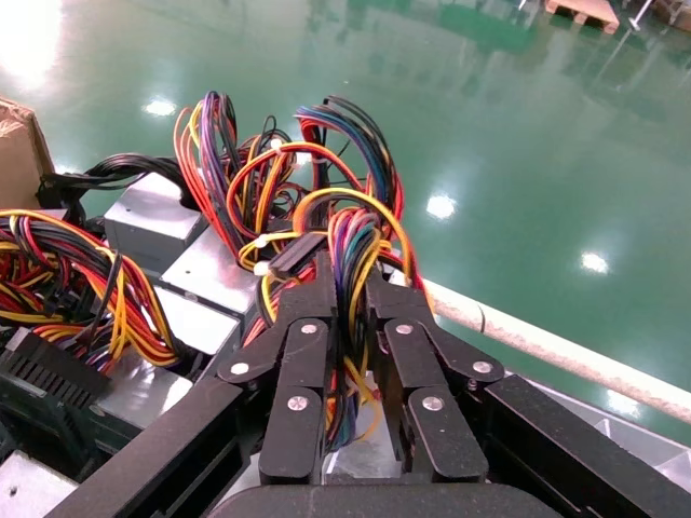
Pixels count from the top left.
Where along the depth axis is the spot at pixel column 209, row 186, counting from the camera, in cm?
29.5
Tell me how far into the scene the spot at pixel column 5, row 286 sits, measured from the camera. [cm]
21.4
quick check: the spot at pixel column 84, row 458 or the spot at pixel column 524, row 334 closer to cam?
spot at pixel column 84, row 458
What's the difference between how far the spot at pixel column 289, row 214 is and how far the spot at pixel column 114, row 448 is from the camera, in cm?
6.7
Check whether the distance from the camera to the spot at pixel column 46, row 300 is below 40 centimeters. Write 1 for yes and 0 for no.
1
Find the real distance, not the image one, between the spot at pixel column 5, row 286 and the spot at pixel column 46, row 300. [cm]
1.9
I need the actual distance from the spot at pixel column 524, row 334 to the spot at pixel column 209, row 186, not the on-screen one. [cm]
32.0
